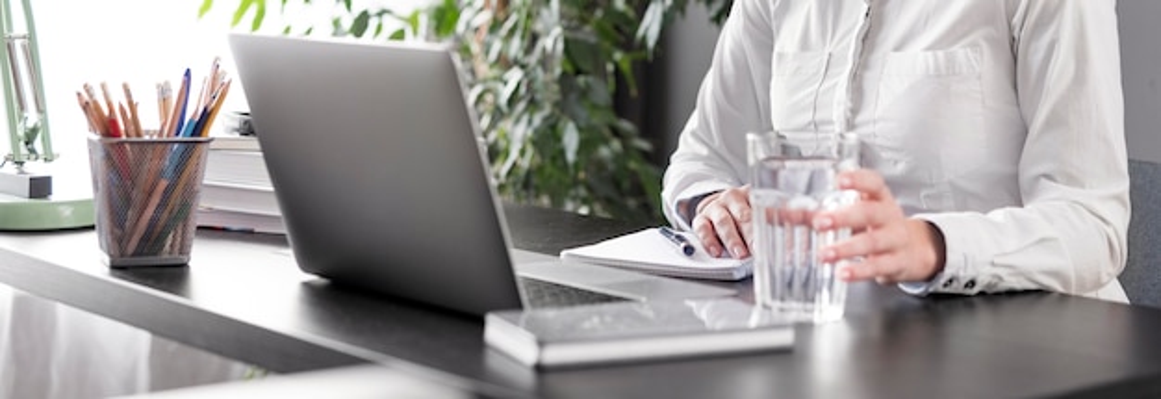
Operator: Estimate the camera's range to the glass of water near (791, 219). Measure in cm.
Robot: approximately 188.8 centimetres
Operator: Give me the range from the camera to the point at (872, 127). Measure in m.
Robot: approximately 2.334 metres
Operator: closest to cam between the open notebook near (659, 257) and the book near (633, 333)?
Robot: the book
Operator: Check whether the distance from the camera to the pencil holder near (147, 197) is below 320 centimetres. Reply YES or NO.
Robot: YES
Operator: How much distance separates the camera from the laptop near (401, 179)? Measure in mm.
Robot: approximately 1881 millimetres
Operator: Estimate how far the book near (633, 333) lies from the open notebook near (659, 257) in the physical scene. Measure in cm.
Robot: approximately 41.5 centimetres
